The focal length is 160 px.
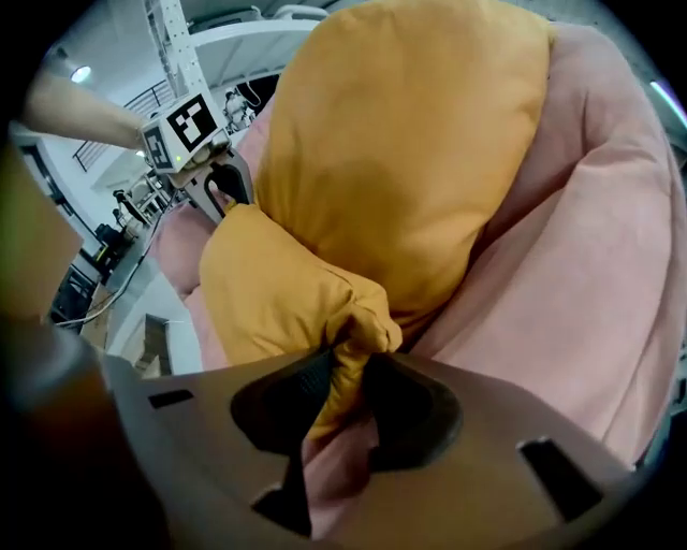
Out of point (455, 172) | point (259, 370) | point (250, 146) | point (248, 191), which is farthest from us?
point (250, 146)

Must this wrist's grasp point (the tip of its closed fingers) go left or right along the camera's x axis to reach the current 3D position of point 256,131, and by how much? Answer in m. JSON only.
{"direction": "left", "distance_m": 0.195}

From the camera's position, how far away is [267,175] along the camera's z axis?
0.178m

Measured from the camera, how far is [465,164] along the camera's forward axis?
0.083 meters

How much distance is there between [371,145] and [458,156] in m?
0.061

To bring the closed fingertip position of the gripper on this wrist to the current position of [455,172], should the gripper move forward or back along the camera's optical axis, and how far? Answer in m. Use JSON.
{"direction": "back", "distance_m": 0.019}

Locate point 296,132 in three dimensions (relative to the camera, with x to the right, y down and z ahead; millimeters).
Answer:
(-54, -142, 133)

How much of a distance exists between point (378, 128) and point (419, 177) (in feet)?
0.157

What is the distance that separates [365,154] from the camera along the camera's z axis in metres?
0.106

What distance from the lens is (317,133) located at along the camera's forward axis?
4.77 inches

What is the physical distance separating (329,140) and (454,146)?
3.93 inches

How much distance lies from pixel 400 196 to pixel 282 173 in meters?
0.139

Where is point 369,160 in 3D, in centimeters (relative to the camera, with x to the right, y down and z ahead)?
(1.5, -8.2, 10.7)

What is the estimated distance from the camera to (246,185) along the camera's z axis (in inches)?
8.53

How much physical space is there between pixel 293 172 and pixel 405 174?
118 mm

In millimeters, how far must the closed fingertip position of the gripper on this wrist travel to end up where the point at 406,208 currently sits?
108

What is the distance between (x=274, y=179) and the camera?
0.565 feet

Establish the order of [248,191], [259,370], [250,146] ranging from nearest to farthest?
[259,370]
[248,191]
[250,146]

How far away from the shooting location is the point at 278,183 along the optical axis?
0.170 m

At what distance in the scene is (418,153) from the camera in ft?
0.291

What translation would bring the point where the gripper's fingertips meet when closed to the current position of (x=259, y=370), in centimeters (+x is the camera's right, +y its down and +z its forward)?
(-3.1, -1.1, -4.9)

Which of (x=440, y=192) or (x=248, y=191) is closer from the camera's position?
(x=440, y=192)

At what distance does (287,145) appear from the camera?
0.478 feet

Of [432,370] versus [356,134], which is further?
[356,134]

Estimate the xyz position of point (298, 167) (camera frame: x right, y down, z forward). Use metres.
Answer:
(-0.052, -0.106, 0.146)

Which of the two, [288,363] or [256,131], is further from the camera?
[256,131]
